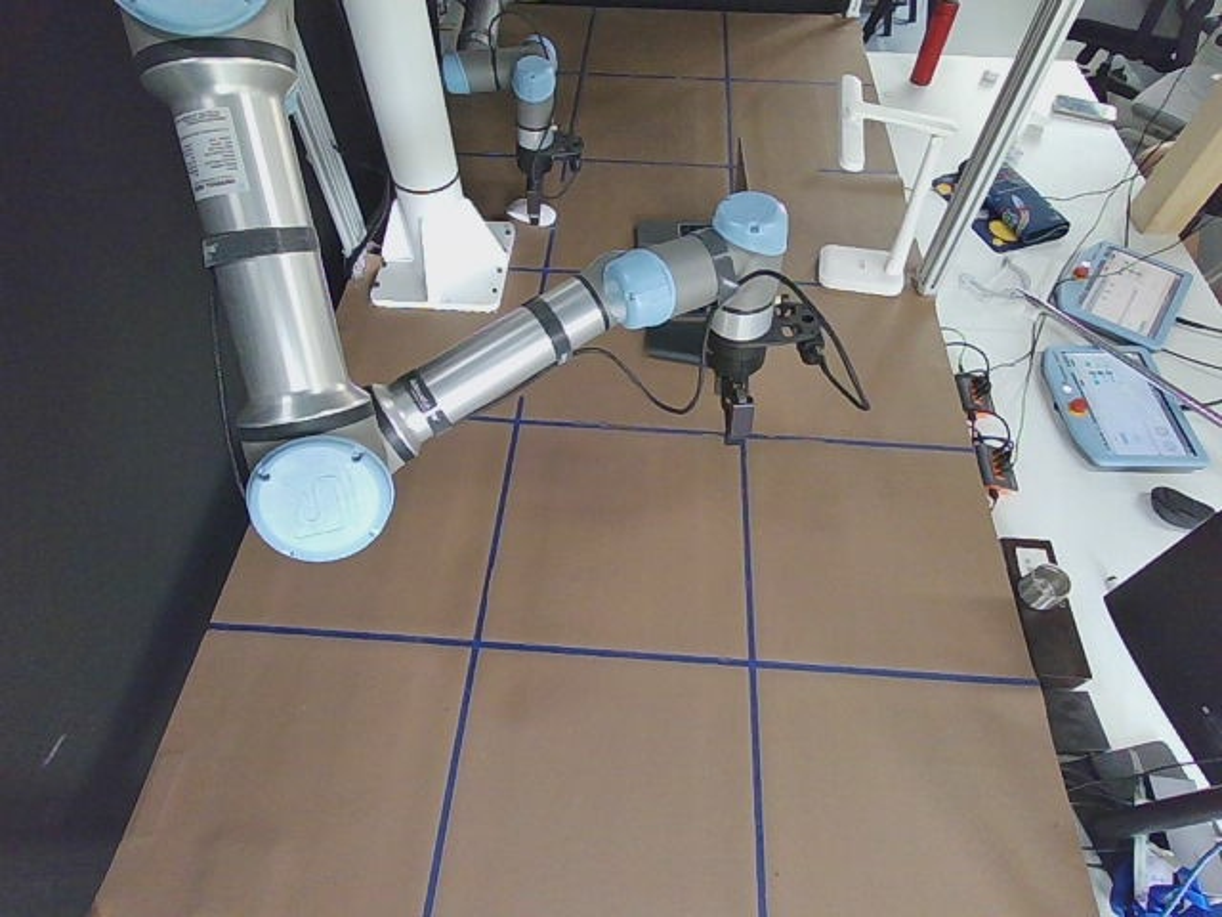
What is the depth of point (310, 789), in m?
0.92
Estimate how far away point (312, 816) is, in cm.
89.9
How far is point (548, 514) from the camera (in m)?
1.15
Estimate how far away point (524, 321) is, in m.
0.79
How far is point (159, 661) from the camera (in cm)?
109.1
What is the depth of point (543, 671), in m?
1.00
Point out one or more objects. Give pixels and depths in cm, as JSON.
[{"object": "black box on desk", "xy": [1043, 587], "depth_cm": 108.2}, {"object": "red bottle", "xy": [938, 31], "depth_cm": 200.2}, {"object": "aluminium frame post", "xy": [1049, 33], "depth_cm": 101.6}, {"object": "orange black circuit board", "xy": [974, 388], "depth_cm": 138.0}, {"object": "black desk mouse", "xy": [1177, 507], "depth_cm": 124.7}, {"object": "metal cup", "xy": [1045, 585], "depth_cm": 108.7}]
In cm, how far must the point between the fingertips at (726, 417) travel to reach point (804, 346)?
17.2
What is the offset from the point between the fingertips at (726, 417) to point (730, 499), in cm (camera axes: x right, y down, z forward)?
3.9, 12.7, 19.7
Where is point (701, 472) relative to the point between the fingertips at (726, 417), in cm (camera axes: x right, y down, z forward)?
-0.4, 8.4, 22.8
